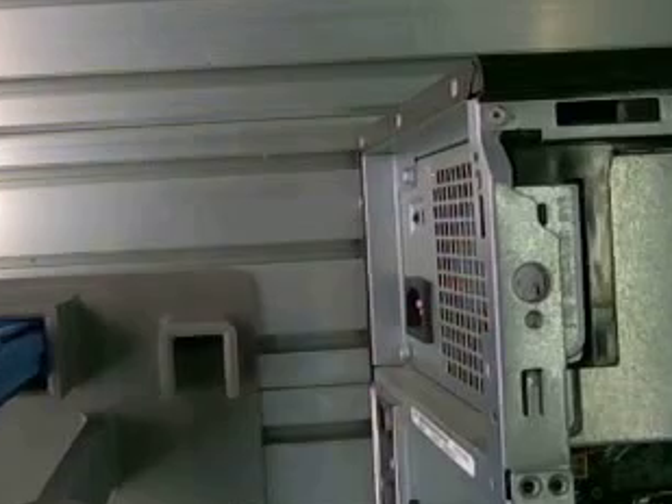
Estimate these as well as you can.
[request] Point [116, 105] or point [662, 409], which one's closer? Use a full sentence.
[reply] Of point [662, 409] and point [116, 105], the camera is closer to point [662, 409].
[request] Estimate depth: point [655, 101]. I need it in centimetres. No need to be exact. Use a full sentence.
[reply] The distance between the lens and point [655, 101] is 23 centimeters.
[request] In terms of distance to the camera, which is greater: point [540, 479] or point [253, 72]? Use a full sentence.
[reply] Checking point [540, 479] against point [253, 72], the farther from the camera turns out to be point [253, 72].
[request] What depth does the camera see point [525, 246] at? I need it in centimetres. No need to be exact. Use a full sentence.
[reply] Looking through the camera, point [525, 246] is about 22 centimeters away.
[request] Report the depth value at point [660, 11]. I need it in centimetres. No need to be exact. Use a full sentence.
[reply] Measured from the camera, point [660, 11] is 41 centimeters away.
[request] Kindly provide the distance between point [655, 101] and point [253, 72]. I need it in centimetres. No need to be exact. Use a full sentence.
[reply] Taking depth into account, point [655, 101] and point [253, 72] are 20 centimeters apart.
